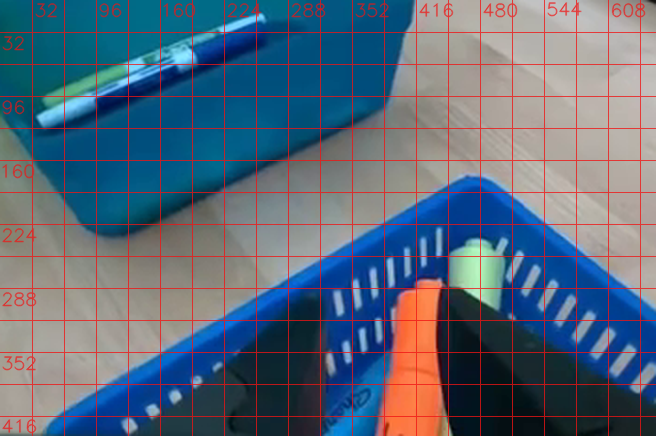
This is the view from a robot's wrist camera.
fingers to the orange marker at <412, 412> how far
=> approximately 7.3 centimetres
